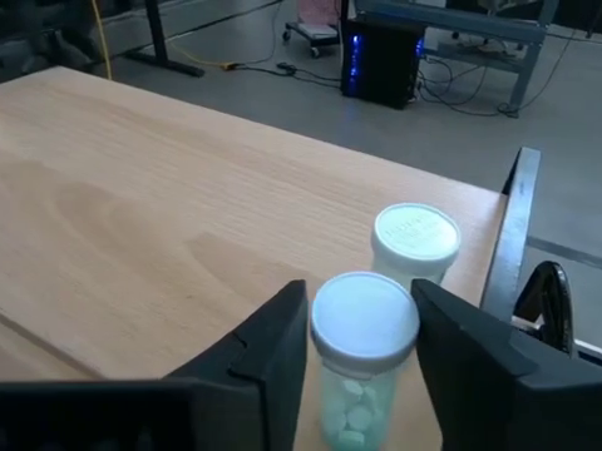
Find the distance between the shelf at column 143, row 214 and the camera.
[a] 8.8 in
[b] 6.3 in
a
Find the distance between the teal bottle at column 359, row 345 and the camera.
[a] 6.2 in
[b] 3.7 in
b
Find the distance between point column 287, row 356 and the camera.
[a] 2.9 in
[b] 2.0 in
a
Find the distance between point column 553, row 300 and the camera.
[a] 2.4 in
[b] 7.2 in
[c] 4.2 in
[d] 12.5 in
d
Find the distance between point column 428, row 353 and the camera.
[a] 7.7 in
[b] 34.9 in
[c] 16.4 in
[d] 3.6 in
d
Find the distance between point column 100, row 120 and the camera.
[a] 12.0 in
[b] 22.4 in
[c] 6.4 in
a
